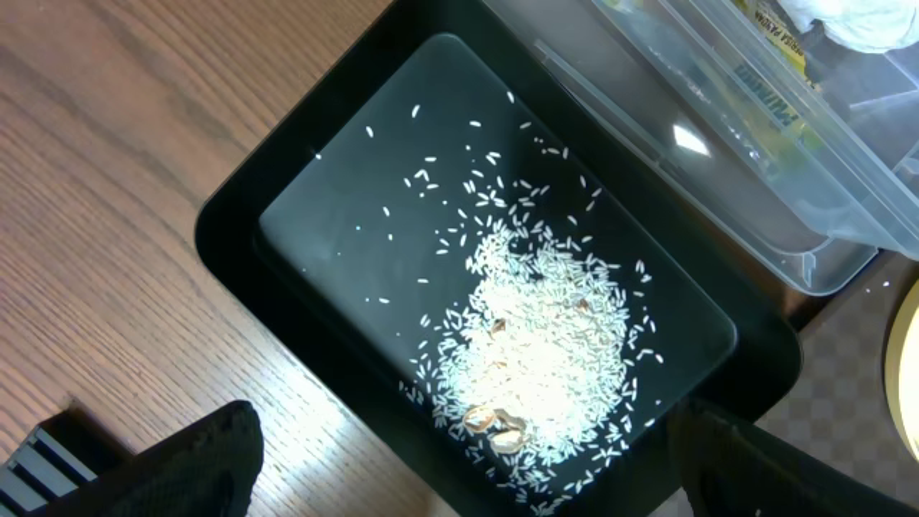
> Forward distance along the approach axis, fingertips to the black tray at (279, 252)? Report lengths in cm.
Counting only the direction the gripper points, the black tray at (279, 252) is ahead of the jaw tips by 17.5 centimeters.
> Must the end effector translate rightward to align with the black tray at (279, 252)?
Nope.
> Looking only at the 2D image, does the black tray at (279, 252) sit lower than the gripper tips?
Nope.
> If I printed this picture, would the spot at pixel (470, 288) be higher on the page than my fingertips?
Yep.
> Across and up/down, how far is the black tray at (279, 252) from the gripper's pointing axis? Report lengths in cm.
The sideways and vertical offset from the gripper's axis to the black tray at (279, 252) is 10.7 centimeters to the left and 4.3 centimeters down.
